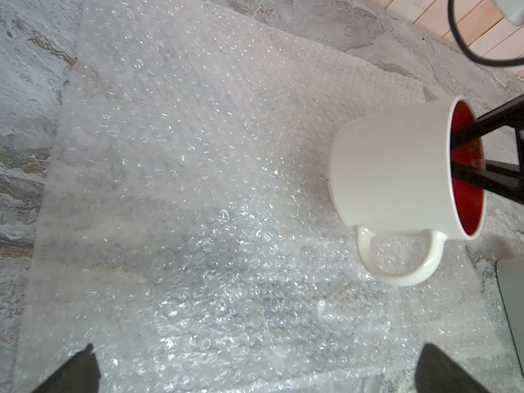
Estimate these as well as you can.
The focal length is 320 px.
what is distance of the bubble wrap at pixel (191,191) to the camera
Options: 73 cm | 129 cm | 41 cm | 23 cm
23 cm
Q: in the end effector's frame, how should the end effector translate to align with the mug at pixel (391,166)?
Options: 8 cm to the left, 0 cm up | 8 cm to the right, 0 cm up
8 cm to the right, 0 cm up
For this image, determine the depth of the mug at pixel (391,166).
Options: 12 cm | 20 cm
20 cm
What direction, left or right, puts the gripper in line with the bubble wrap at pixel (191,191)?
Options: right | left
left
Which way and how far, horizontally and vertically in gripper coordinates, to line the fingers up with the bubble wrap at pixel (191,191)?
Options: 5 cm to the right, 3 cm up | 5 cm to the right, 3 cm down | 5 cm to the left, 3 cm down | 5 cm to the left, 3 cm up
5 cm to the left, 3 cm down
